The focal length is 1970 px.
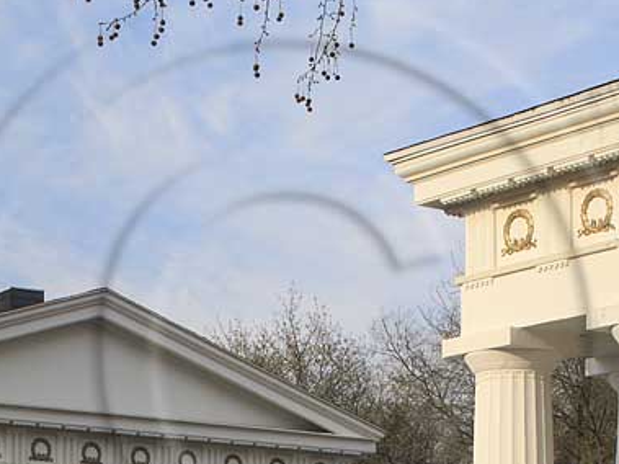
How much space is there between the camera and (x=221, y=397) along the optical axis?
47.9 m

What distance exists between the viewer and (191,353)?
4672 centimetres

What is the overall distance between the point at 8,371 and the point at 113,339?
3.06 m

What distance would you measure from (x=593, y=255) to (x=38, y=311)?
22.8 metres

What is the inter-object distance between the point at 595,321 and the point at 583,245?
0.97 metres

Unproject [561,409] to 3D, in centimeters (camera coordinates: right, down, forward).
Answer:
(698, 492, 5458)

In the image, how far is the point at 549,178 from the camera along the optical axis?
78.0 feet

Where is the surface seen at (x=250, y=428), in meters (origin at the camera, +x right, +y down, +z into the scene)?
(-1.43, 4.80, 47.85)

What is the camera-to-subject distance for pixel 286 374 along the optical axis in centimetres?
6050

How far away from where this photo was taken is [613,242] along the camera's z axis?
23.0 metres

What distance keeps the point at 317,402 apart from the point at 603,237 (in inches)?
1024

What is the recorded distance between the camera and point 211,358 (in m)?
47.0

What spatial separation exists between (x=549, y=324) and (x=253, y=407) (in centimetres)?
2535

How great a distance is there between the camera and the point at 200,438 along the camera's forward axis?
4708cm

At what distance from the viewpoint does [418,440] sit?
58.6m

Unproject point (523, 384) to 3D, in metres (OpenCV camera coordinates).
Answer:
(2.62, 1.87, 24.09)

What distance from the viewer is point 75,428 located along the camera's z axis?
1787 inches
